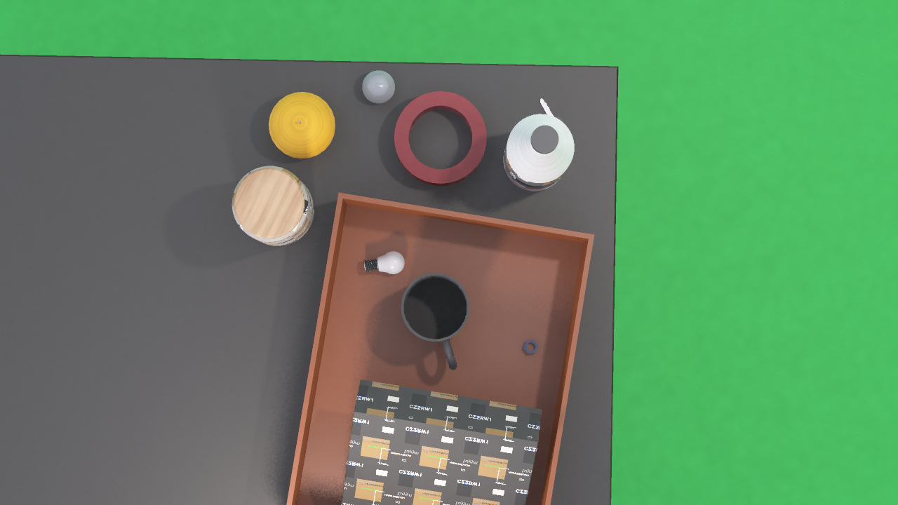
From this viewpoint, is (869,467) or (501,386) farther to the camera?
(869,467)

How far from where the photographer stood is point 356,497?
273.9 centimetres

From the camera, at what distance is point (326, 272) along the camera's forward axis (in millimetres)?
2697

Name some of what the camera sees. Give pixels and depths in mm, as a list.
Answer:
- ball (378, 87): 2785 mm
- jar (273, 205): 2666 mm

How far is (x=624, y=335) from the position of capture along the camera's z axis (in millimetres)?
3450

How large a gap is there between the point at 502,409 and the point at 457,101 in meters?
0.38

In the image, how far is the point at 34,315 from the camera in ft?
9.23

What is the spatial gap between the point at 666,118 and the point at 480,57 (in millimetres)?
290

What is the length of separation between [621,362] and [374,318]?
0.73 m

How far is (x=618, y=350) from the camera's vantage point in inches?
135.79

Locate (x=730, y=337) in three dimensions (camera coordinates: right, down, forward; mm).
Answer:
(417, 125, 3450)

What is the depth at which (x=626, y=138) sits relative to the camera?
3.46m

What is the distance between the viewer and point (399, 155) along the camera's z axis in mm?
2774

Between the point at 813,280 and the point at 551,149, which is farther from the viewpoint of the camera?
the point at 813,280

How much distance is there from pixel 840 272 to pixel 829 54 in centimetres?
32.4

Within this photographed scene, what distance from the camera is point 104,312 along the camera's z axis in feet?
9.23

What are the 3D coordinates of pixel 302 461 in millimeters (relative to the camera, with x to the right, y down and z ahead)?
(-174, 248, 2770)

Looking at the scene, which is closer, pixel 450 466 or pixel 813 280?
pixel 450 466
